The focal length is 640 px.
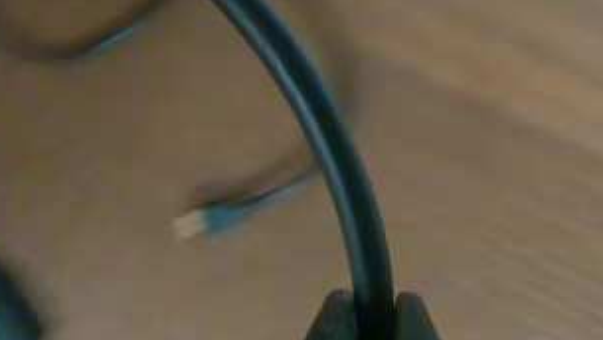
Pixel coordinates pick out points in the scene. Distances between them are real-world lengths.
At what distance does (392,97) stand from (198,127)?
0.112m

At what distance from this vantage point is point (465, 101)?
366 mm

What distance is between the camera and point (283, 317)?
353mm

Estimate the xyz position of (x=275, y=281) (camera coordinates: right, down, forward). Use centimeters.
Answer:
(-1.2, 5.9, 35.7)

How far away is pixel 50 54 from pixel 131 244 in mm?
123

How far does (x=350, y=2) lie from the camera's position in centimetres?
38.3

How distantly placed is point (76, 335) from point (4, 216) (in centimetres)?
7.6

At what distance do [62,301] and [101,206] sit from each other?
0.052 m

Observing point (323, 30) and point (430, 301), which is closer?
point (430, 301)

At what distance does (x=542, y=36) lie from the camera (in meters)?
0.370

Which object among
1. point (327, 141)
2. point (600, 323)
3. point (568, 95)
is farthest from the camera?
point (568, 95)

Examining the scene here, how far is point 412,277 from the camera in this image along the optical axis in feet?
1.154

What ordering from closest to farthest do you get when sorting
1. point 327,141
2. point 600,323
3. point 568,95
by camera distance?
1. point 327,141
2. point 600,323
3. point 568,95

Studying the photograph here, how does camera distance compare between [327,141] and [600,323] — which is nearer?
[327,141]

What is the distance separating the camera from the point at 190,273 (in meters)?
0.361

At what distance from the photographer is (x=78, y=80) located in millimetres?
386

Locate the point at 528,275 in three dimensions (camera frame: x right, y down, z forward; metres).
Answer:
(0.125, 0.058, 0.347)

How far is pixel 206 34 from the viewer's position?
38.6 centimetres

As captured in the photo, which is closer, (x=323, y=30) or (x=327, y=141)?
(x=327, y=141)

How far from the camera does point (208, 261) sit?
0.361 meters

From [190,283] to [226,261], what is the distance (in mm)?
21

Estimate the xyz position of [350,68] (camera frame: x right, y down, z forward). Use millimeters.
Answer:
(29, -60, 375)

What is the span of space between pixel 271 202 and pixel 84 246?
10.2cm
